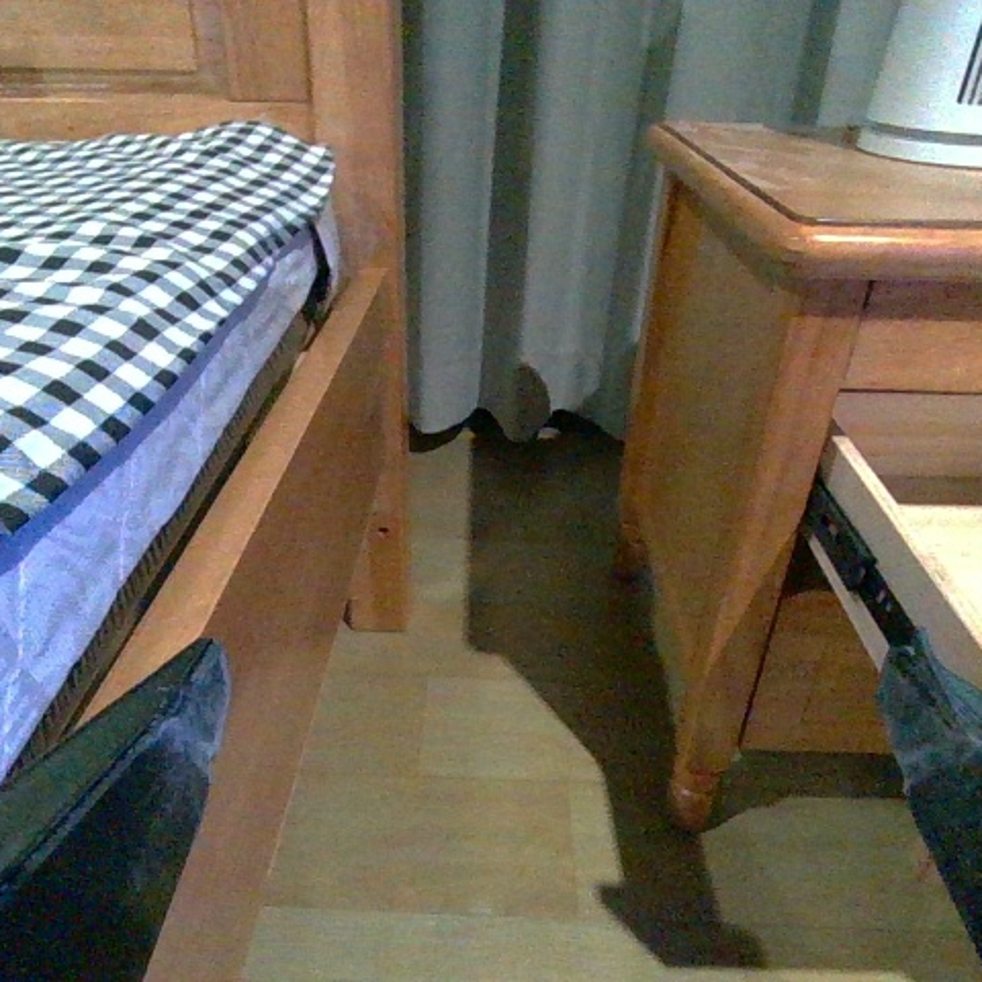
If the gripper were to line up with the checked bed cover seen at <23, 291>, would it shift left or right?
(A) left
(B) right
A

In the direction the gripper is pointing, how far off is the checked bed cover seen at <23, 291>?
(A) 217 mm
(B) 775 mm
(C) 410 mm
A

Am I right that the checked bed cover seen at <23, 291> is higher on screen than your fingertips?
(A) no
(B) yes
B

